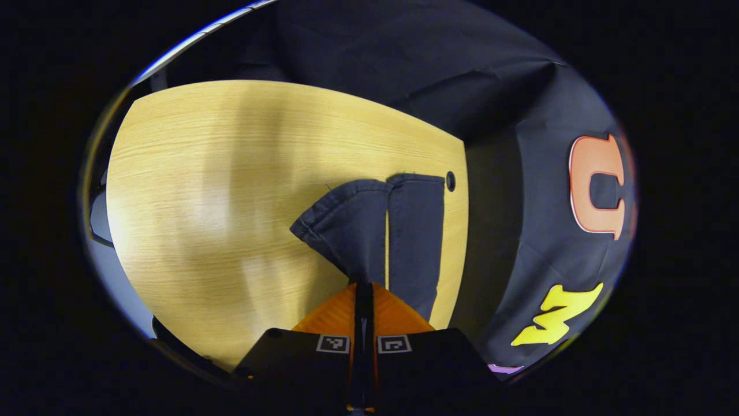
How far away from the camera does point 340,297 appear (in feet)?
0.390

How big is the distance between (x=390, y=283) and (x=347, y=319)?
0.816 feet

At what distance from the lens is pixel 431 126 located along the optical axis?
38.6 cm

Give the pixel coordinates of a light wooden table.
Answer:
[202,190]

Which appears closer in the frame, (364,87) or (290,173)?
(290,173)

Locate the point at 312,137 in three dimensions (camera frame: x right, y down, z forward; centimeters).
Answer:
(-7.2, -10.6, 20.9)

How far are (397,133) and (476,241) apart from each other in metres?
0.469

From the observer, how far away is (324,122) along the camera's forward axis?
217mm

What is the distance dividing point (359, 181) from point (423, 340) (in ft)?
0.694

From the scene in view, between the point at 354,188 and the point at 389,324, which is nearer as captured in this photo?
the point at 389,324

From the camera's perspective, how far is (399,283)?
33.4 cm

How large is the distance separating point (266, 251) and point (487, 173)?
1.921ft

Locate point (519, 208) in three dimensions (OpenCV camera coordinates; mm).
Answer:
(436, -8, 401)

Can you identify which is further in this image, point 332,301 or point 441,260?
point 441,260

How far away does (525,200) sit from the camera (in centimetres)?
38.4

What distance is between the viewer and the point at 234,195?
0.514 ft

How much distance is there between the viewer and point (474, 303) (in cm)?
54.6

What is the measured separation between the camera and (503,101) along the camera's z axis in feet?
1.134
